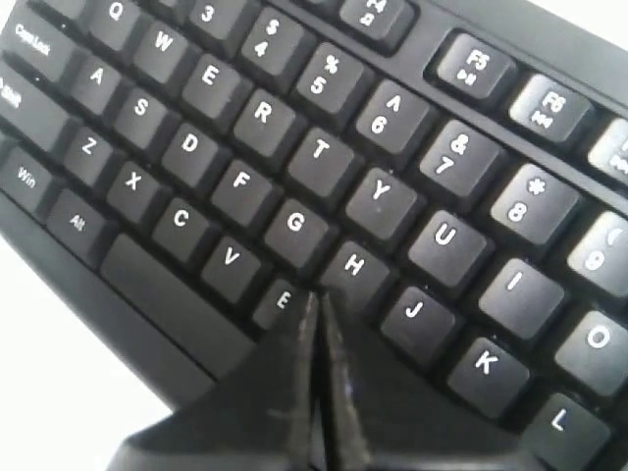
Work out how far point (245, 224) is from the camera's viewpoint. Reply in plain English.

Somewhere near 13.2 cm.

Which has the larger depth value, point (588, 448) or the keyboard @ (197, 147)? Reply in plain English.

The keyboard @ (197, 147), I'd say.

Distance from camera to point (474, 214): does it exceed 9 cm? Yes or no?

Yes

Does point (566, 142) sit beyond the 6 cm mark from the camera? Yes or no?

Yes

